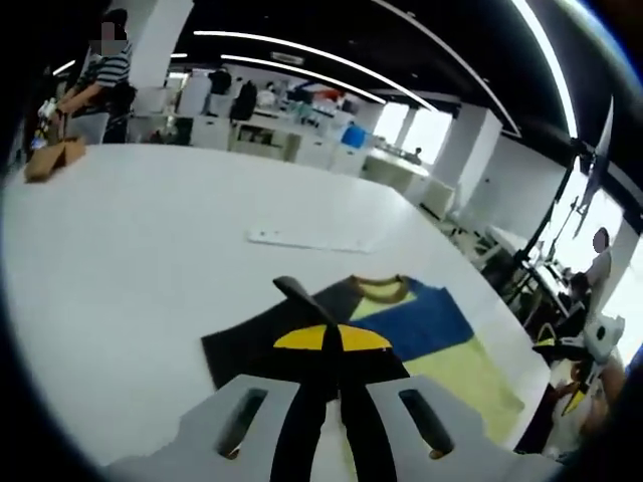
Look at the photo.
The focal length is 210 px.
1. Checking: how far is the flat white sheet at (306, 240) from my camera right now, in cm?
44.7 cm
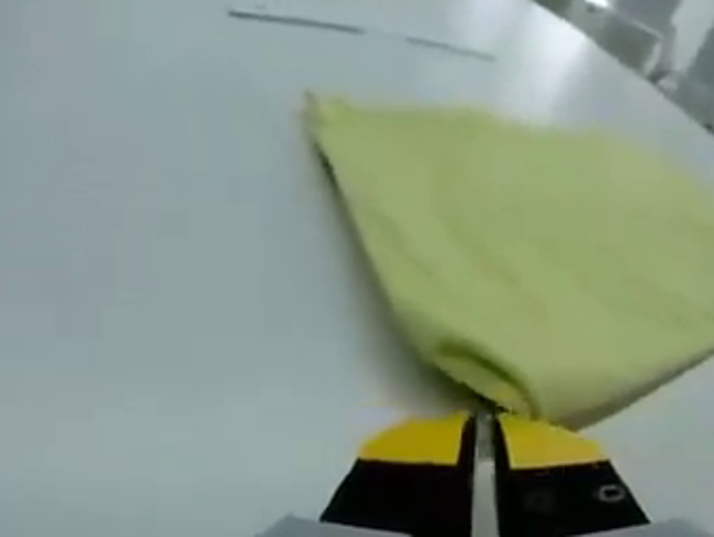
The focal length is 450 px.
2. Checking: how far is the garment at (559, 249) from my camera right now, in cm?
20.9 cm
